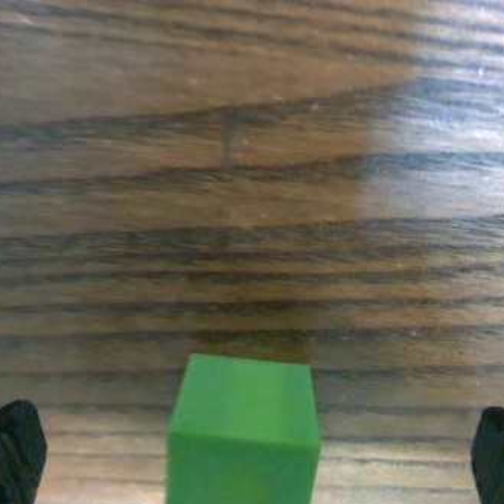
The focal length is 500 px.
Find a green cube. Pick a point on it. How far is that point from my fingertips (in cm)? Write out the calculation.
Where the fingertips would meet: at (256, 432), depth ≈ 9.9 cm
Green cube: at (244, 448), depth ≈ 8.4 cm
Ahead = object depth − fingertip depth = 8.4 − 9.9 = -1.5 cm
Right of the fingertips ≈ -0.2 cm
Down from the fingertips ≈ -0.2 cm
Straight-line distance = √(ahead² + right² + down²) = √((-1.5)² + (-0.2)² + (-0.2)²) = 1.5 cm
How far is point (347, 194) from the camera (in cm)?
9.6
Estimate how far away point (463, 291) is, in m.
0.102
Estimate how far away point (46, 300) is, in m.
0.105
